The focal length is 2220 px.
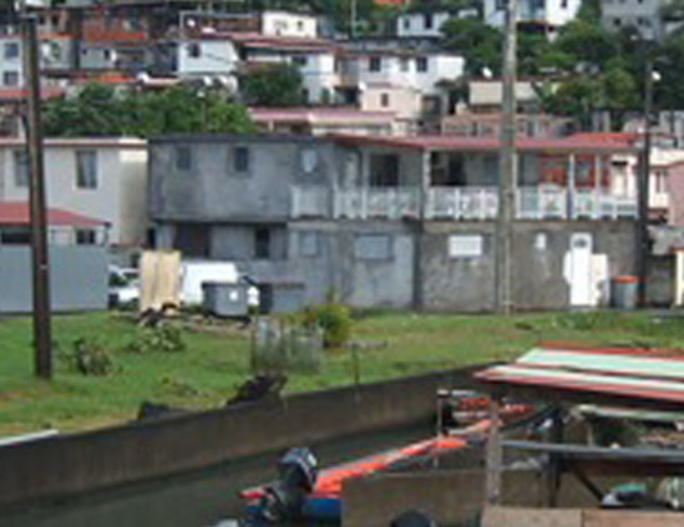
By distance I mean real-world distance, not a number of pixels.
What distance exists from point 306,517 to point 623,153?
1613 inches

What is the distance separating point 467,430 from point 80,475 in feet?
24.6

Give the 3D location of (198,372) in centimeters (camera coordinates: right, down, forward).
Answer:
(-283, 214, 4376)

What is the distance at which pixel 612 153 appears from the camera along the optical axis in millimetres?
69653

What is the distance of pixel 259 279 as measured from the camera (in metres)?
63.9

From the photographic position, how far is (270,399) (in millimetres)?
38022

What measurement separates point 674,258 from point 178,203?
15.3 meters

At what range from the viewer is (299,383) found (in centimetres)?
4317

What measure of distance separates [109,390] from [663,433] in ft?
33.4

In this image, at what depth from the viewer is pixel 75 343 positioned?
43764mm

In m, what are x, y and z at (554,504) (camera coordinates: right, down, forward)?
(2.11, 2.38, 21.98)

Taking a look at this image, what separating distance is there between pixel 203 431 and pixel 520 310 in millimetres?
28916

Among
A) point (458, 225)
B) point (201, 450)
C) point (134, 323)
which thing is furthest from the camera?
point (458, 225)

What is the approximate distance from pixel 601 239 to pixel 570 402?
46.7 meters

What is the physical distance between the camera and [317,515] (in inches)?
1231

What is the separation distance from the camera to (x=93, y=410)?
3732 cm

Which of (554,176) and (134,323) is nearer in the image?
(134,323)

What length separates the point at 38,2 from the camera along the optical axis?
38786 millimetres

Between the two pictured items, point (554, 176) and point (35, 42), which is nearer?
point (35, 42)

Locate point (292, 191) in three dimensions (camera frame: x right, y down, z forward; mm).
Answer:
(-1472, -2142, 65697)

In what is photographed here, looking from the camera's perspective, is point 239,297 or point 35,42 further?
point 239,297

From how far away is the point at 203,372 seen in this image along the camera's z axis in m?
43.9

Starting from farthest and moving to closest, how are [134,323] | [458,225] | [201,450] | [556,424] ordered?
1. [458,225]
2. [134,323]
3. [201,450]
4. [556,424]
